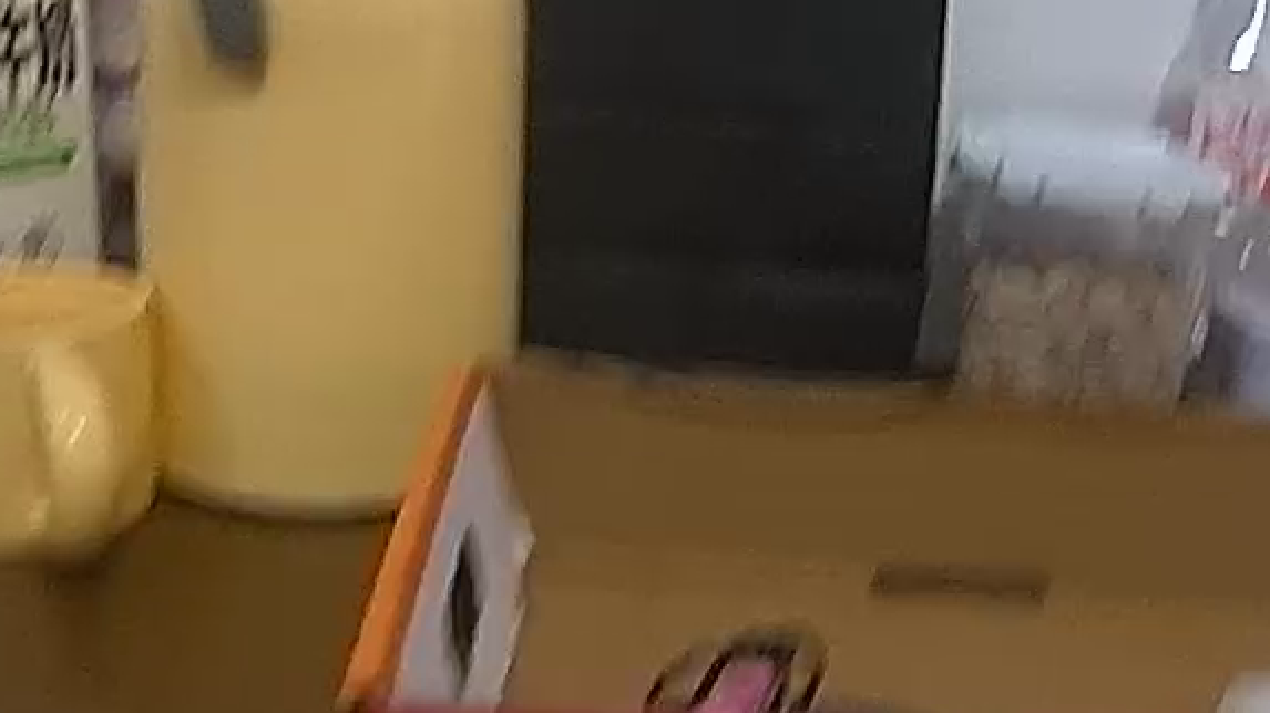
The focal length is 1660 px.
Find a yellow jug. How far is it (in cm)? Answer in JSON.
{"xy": [329, 25], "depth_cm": 50.8}
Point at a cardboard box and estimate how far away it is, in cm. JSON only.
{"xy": [1031, 594], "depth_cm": 53.4}
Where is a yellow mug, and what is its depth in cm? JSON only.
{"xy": [21, 384], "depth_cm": 50.2}
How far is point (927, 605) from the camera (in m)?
0.52
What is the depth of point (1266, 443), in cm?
50.9
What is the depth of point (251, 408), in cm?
55.8
